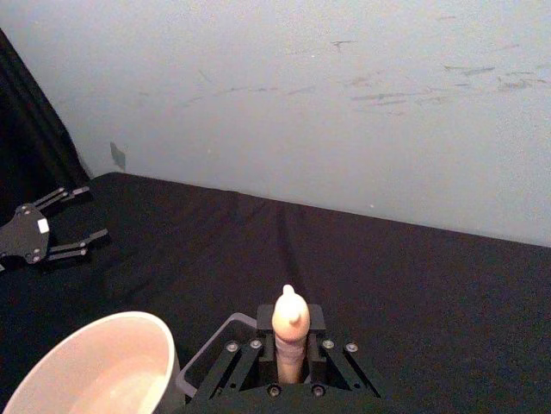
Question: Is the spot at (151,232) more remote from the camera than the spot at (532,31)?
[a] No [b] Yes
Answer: b

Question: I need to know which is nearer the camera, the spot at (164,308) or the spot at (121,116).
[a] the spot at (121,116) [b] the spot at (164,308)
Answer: b

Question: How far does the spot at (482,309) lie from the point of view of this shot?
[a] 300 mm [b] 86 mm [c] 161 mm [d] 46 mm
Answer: a

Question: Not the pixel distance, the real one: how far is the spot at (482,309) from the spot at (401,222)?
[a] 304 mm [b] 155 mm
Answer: b

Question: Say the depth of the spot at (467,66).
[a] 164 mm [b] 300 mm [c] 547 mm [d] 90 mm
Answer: b

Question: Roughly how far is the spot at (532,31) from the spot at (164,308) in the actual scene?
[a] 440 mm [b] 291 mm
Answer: a

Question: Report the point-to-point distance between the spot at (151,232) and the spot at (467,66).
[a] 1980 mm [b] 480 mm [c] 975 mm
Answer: b

